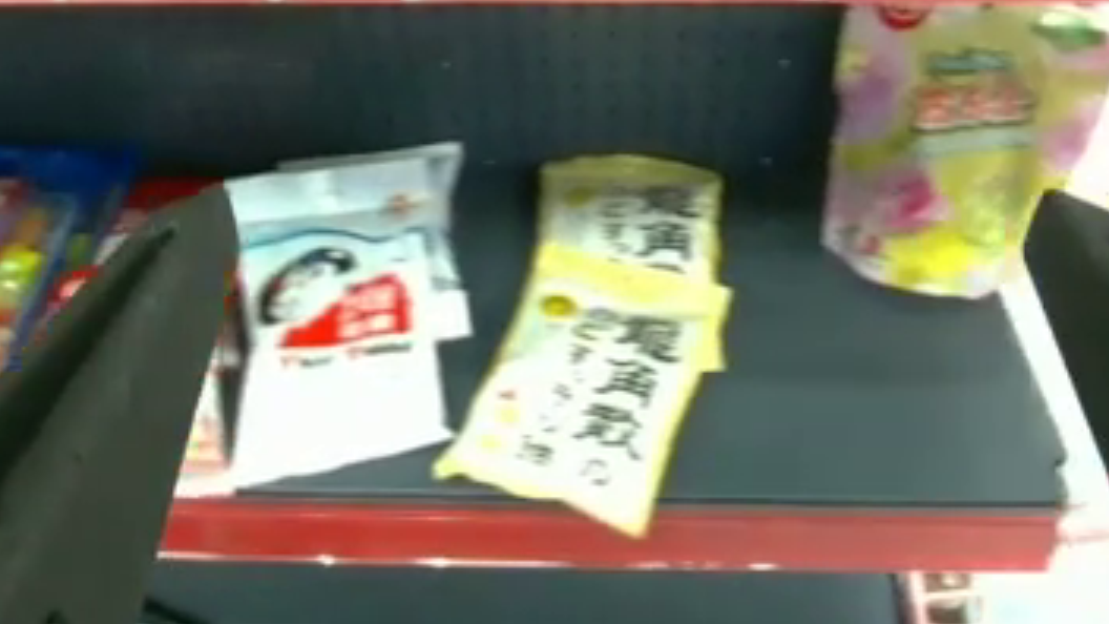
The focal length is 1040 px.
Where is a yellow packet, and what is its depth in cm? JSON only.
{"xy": [609, 341], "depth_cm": 67.8}
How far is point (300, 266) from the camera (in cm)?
69.9
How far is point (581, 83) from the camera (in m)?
0.76
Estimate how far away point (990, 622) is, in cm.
102.6
